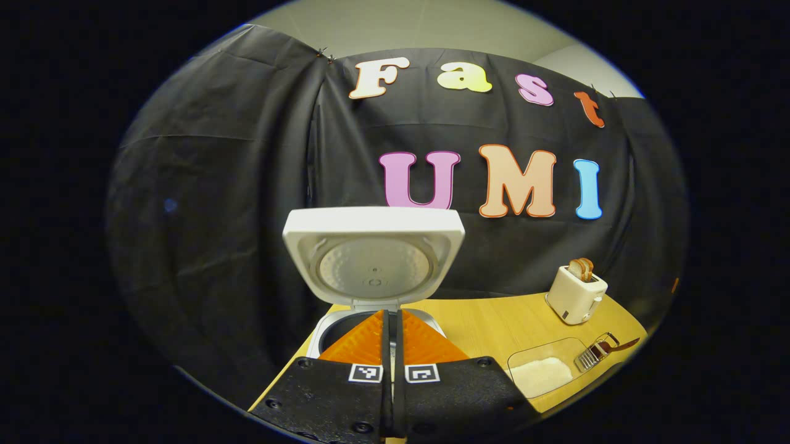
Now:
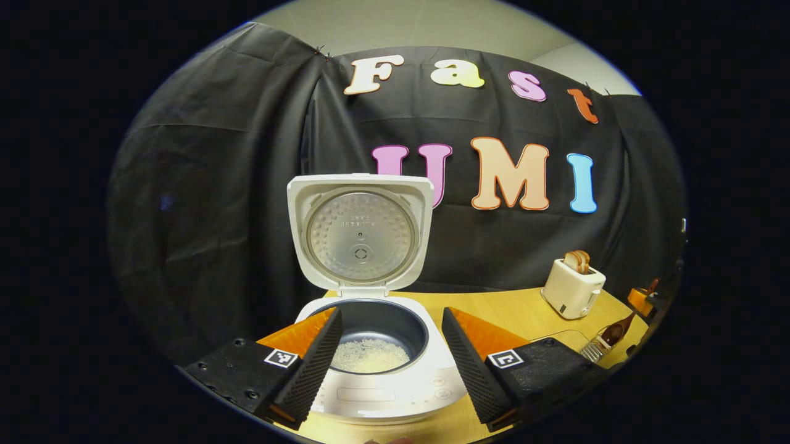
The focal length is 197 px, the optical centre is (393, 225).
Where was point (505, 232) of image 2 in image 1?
[512, 238]
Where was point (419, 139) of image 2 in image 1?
[427, 146]
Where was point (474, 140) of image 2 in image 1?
[482, 147]
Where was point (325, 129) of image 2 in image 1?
[331, 135]
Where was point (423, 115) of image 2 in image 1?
[430, 121]
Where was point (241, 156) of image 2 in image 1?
[247, 166]
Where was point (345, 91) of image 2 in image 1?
[351, 95]
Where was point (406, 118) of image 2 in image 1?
[413, 124]
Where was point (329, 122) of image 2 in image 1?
[335, 128]
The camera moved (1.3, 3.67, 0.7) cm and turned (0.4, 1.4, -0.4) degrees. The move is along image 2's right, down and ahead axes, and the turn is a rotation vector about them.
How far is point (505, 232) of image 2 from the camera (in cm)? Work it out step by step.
Match in image 1: (512, 238)
Lens distortion: too large to triangulate
Depth by eye ≈ 64.2 cm
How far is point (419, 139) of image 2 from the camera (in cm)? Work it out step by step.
Match in image 1: (427, 146)
Lens distortion: too large to triangulate
Depth by eye ≈ 64.2 cm
